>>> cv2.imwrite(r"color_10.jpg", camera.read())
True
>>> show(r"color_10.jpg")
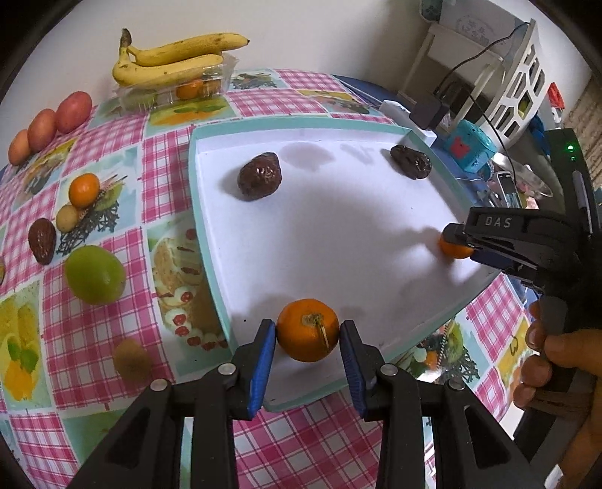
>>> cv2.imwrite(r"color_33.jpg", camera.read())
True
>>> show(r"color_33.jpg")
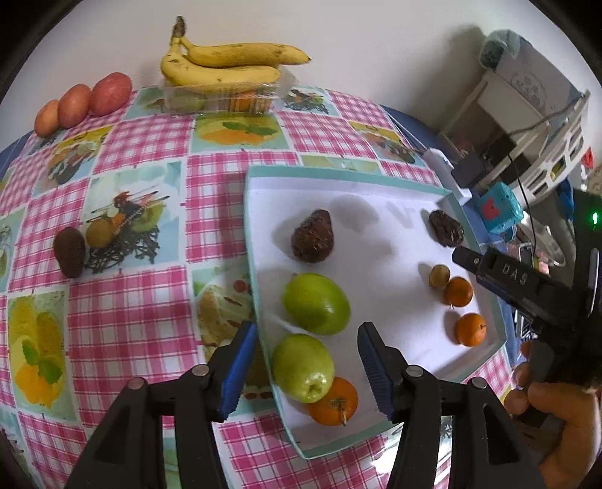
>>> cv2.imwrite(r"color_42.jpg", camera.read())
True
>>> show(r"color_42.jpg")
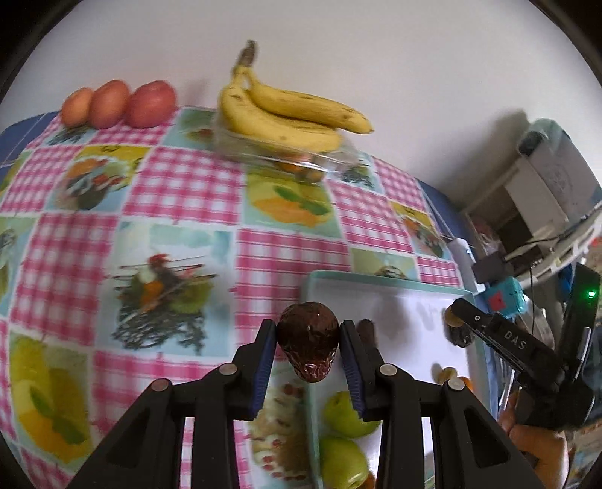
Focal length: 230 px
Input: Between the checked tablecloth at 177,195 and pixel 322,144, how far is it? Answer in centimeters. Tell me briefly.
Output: Somewhere around 17.3 centimeters.
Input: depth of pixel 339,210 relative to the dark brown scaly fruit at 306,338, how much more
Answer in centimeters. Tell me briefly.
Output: 17.6 centimeters, approximately.
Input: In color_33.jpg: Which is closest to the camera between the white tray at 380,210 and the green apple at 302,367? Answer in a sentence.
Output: The green apple is closer to the camera.
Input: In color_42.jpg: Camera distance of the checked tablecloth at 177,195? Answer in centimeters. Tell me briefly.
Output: About 19.6 centimeters.
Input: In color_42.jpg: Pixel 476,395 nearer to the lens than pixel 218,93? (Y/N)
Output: Y
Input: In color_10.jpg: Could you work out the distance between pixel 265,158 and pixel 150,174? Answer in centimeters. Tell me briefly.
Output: approx 11.3 centimeters
